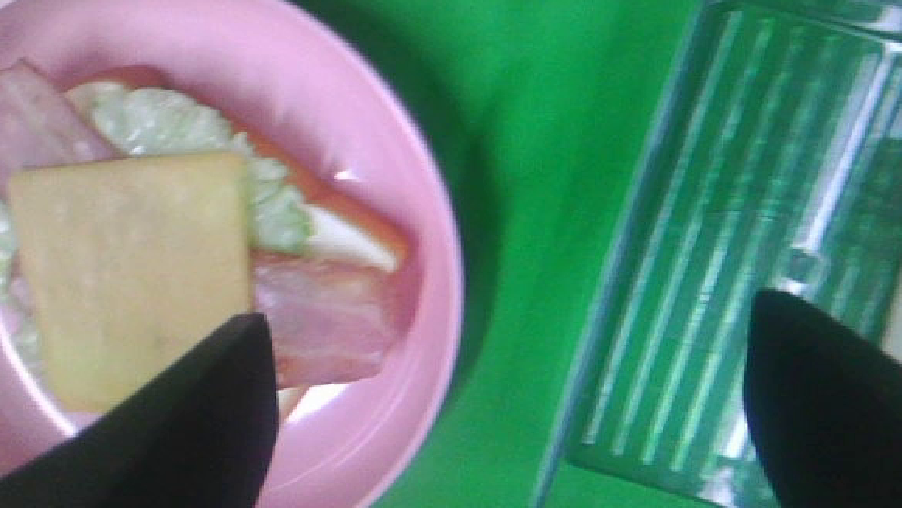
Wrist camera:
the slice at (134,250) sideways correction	left: 0.118 metres
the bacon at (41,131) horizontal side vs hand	left
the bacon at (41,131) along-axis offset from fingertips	0.146 metres
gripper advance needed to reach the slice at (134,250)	0.133 metres
